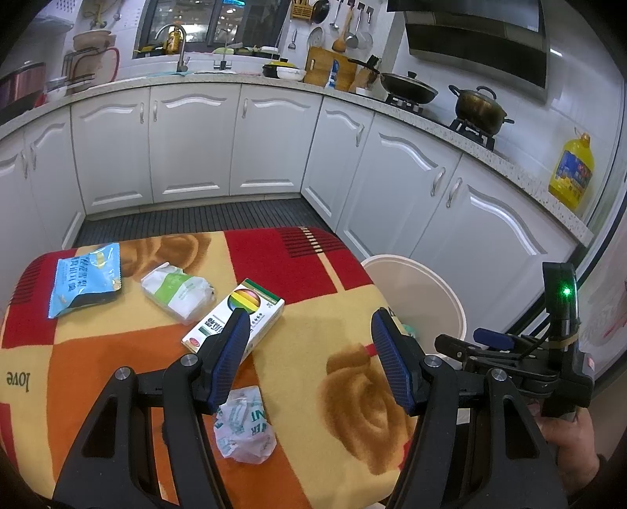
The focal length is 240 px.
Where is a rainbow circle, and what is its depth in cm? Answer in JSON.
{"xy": [247, 299], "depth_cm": 23.8}
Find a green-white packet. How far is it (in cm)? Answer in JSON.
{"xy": [186, 296], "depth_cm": 22.6}
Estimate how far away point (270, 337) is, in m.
0.241
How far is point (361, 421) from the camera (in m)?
0.187
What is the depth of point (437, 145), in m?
0.651
